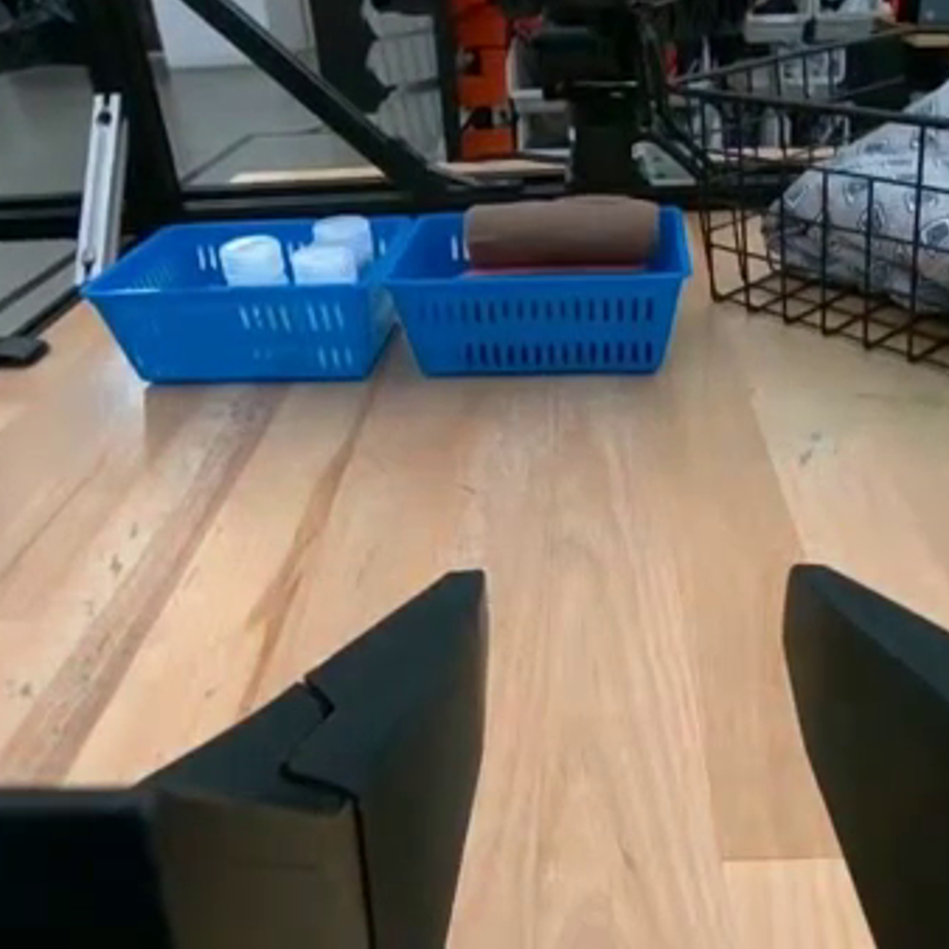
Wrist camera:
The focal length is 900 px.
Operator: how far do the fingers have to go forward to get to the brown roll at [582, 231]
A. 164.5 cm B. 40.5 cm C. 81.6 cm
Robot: B.
